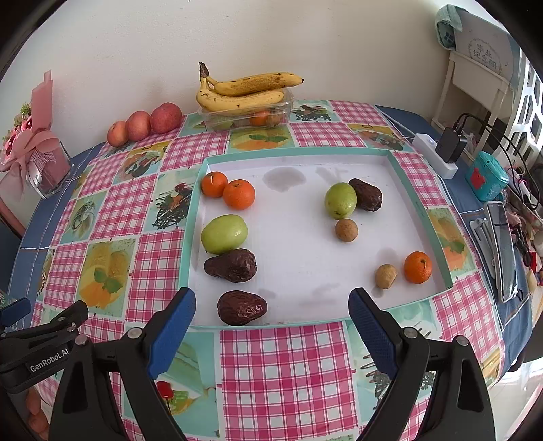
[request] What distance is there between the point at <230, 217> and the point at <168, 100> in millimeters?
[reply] 448 mm
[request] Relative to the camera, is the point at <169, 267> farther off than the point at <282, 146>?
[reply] no
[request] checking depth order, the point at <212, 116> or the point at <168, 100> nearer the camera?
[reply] the point at <212, 116>
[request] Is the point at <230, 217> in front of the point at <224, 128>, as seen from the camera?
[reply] yes
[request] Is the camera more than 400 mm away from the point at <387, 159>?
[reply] no
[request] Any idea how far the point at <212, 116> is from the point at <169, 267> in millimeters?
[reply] 272 mm
